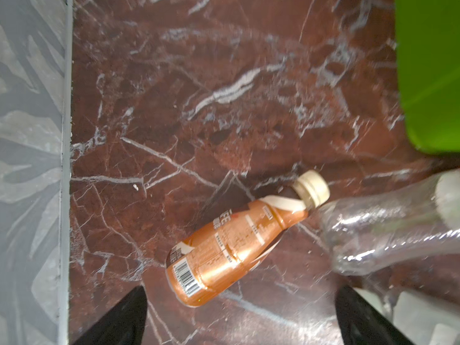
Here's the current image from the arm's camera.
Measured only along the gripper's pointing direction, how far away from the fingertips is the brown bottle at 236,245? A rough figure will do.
about 3 inches
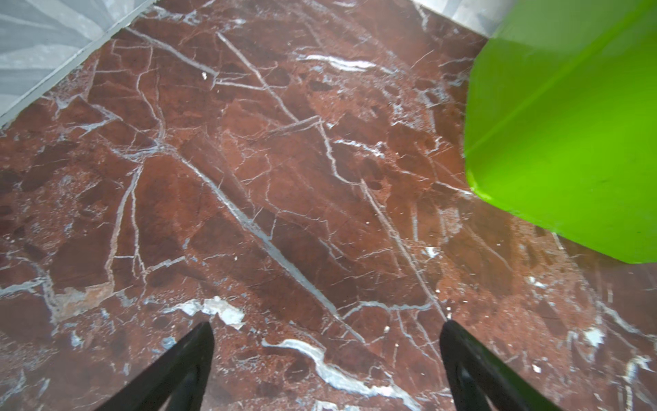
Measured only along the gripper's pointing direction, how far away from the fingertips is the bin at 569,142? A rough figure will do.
about 4 inches
